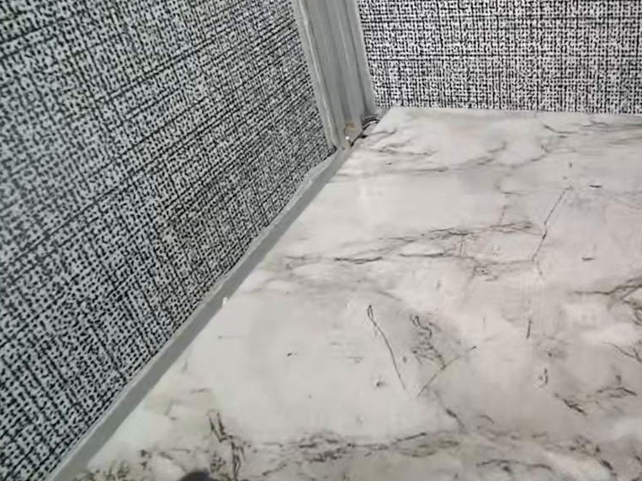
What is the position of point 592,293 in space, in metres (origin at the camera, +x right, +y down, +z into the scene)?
(0.145, 0.029, 0.279)

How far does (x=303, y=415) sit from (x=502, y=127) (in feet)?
0.905

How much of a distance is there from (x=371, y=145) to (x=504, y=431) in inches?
11.05

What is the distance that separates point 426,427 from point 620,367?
3.68 inches

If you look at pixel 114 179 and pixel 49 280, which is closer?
pixel 49 280

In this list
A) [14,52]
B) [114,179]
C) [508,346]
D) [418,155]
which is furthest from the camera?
[418,155]

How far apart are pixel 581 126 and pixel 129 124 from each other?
0.319 m

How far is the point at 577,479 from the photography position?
21.2cm

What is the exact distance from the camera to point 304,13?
0.520 m

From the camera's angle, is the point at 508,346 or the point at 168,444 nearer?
the point at 508,346

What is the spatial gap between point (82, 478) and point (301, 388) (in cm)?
9.5

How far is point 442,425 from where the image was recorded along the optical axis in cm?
25.1

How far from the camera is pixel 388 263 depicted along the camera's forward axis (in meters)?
0.349

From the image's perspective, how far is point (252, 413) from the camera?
0.292 m

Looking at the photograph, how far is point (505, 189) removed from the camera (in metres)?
0.375

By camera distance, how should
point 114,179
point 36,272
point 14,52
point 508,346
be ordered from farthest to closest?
point 114,179 > point 36,272 > point 14,52 > point 508,346

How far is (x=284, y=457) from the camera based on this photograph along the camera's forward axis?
0.268 m

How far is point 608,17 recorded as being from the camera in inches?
16.38

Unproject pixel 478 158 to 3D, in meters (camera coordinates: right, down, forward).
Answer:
(0.121, -0.058, 0.415)

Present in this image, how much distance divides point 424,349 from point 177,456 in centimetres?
11.6

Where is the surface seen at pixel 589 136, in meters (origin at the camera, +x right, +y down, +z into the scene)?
(0.207, -0.074, 0.397)

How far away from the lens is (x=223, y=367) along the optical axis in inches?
12.66
